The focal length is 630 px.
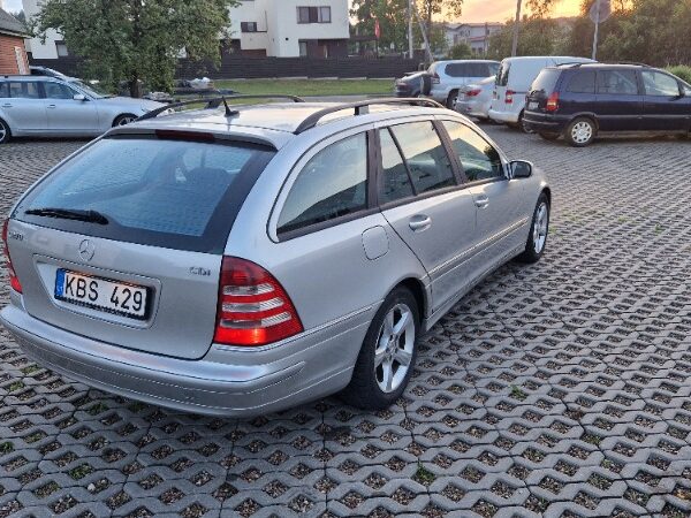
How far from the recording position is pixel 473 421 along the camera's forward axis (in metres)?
3.48

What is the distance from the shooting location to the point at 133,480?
3.07 m

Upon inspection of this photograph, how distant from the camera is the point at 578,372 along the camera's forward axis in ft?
13.1

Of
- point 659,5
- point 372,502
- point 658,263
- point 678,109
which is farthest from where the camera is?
point 659,5

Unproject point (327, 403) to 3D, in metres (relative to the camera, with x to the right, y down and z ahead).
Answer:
(-0.10, 0.85, 3.70)

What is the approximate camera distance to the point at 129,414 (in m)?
3.62

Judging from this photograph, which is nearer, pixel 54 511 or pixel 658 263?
pixel 54 511

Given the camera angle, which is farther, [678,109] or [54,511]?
[678,109]

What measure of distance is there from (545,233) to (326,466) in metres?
3.95

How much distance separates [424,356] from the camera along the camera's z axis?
14.1 feet

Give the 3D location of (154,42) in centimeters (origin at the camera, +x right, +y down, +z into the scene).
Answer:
(-589, -673, 1982)

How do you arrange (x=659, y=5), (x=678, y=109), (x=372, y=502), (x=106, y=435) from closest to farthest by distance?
(x=372, y=502), (x=106, y=435), (x=678, y=109), (x=659, y=5)

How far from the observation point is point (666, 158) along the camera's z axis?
1220cm

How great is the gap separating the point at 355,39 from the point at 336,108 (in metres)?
67.2

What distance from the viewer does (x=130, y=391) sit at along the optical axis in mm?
2956

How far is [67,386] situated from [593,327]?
3651 millimetres

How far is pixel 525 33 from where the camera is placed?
51.2 metres

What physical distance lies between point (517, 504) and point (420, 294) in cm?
139

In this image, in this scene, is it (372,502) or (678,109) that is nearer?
(372,502)

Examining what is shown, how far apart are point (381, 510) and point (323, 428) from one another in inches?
28.2

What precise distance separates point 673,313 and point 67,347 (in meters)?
4.30

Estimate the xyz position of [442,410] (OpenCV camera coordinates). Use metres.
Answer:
(0.56, 0.88, 3.61)

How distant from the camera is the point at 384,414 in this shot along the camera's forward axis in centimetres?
359
